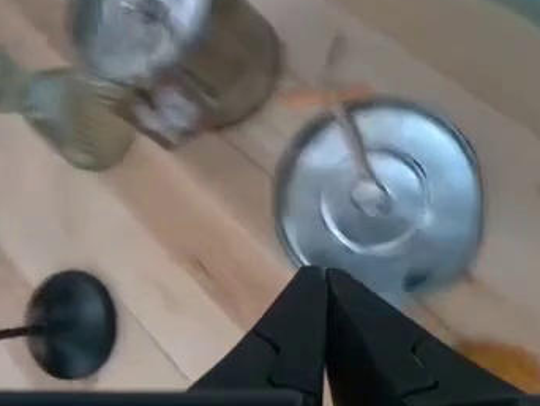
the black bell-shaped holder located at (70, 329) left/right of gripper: Left.
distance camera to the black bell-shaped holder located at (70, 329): 31.1 centimetres.
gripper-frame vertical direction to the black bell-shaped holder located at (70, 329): Down.
